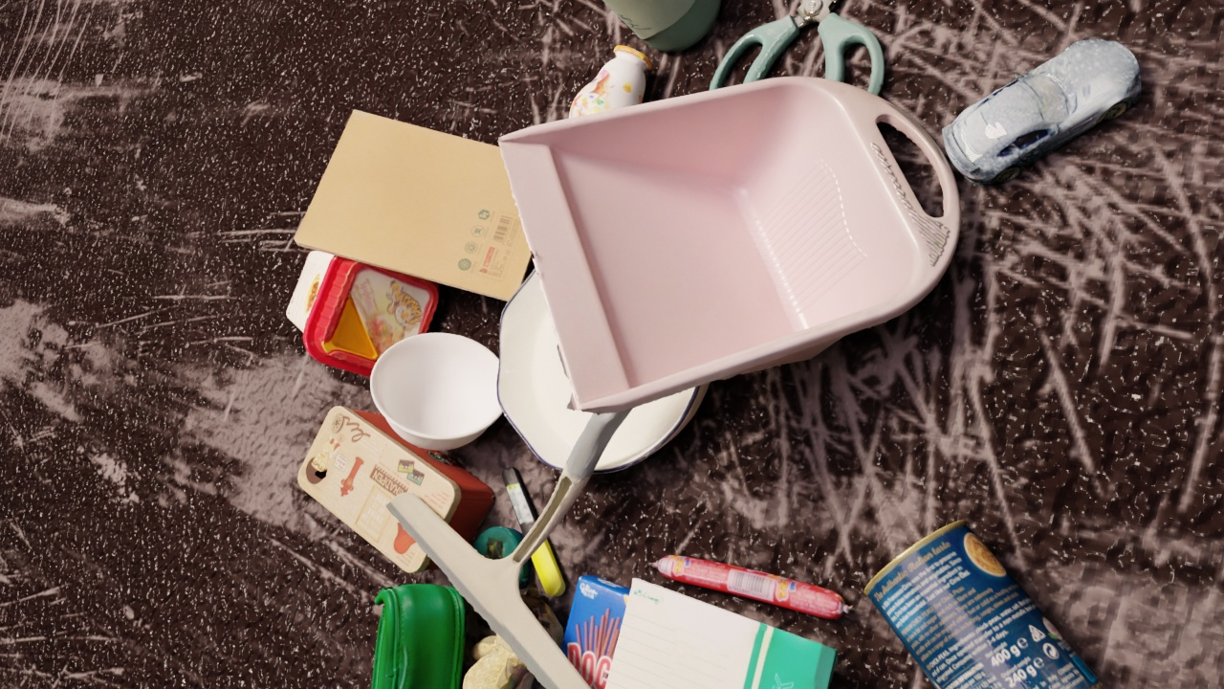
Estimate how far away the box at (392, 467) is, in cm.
79.1
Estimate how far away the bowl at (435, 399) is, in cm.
77.7
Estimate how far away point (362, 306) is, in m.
0.80
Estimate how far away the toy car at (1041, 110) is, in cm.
57.2
